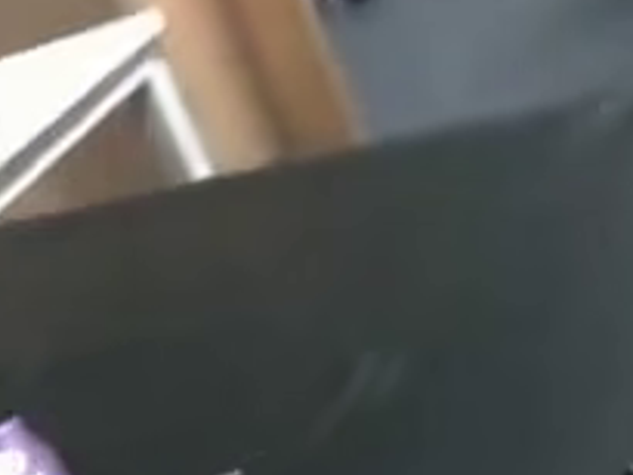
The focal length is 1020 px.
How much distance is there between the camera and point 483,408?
0.392 meters

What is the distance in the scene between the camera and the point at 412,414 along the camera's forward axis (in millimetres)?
406

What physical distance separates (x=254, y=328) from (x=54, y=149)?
704mm

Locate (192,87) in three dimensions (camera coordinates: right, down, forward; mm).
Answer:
(-270, -332, 2293)

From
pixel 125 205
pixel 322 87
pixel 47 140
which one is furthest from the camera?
pixel 322 87

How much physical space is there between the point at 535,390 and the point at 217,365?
173 millimetres

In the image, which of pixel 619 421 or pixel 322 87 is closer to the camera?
pixel 619 421

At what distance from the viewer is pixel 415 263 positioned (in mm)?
505

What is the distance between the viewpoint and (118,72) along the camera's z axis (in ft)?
4.149

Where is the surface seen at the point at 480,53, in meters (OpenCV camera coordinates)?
(0.511, -0.568, 3.131)

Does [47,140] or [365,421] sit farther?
[47,140]

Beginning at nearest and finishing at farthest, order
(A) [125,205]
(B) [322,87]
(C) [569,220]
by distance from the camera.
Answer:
(C) [569,220]
(A) [125,205]
(B) [322,87]

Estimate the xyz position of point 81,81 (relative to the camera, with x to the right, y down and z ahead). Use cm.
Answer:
(-27.1, -18.1, 120.9)

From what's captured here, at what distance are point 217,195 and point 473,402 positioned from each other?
0.325 metres

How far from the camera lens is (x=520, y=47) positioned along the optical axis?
302.6 centimetres

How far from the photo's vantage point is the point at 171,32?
7.393 feet

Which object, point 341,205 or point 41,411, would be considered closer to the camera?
point 41,411

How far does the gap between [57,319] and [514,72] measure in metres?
2.451

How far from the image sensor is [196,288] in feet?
1.897

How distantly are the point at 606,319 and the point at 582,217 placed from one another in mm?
85

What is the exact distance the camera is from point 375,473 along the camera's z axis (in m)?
0.385

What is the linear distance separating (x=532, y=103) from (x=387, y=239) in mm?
2200

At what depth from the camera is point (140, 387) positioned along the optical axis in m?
0.512
